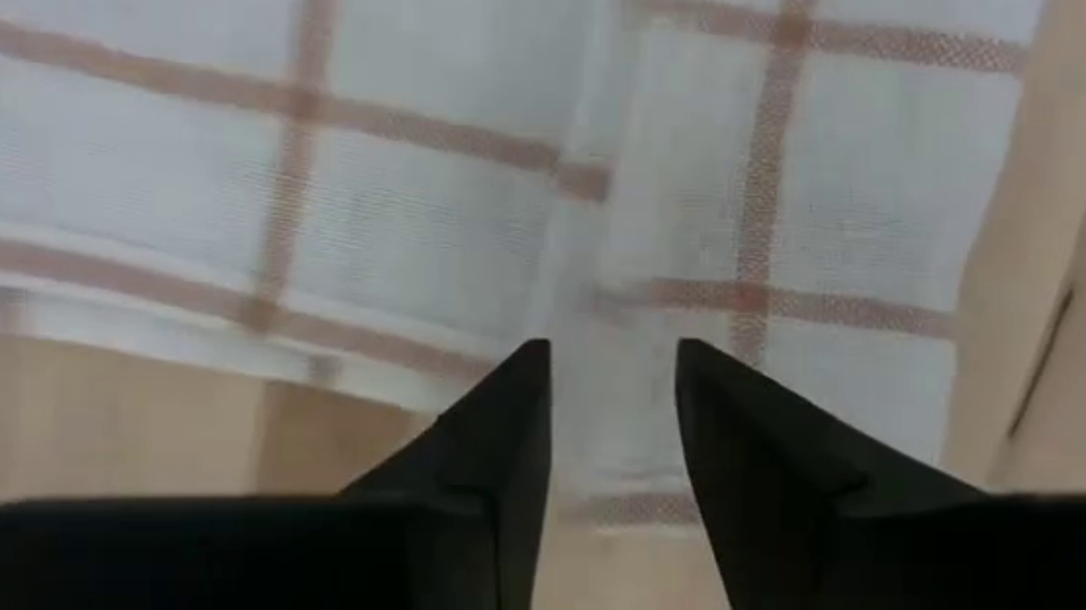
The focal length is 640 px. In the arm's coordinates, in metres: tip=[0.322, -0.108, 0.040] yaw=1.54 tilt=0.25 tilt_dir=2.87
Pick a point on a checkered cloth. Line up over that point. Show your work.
Checkered cloth: pixel (355, 141)
Where the gripper would land: (597, 329)
Gap right in the picture ≈ -0.053 m
Gap up in the picture ≈ 0.042 m
Picture right, in the arm's axes = (cos(yaw), sin(yaw)) = (cos(1.54), sin(1.54)) = (0.031, 1.000)
Picture up, in the arm's axes = (-sin(yaw), cos(yaw)) = (-1.000, 0.031)
Move = gap right × picture right + gap up × picture up = -0.053 × (0.031, 1.000) + 0.042 × (-1.000, 0.031) = (-0.044, -0.052) m
Target = tip + move = (0.322, -0.108) + (-0.044, -0.052) = (0.278, -0.160) m
Distance to move = √((-0.044)² + (-0.052)²) = 0.068 m
Already lined up (within 0.02 m)? 0.068 ≥ 0.02, so no
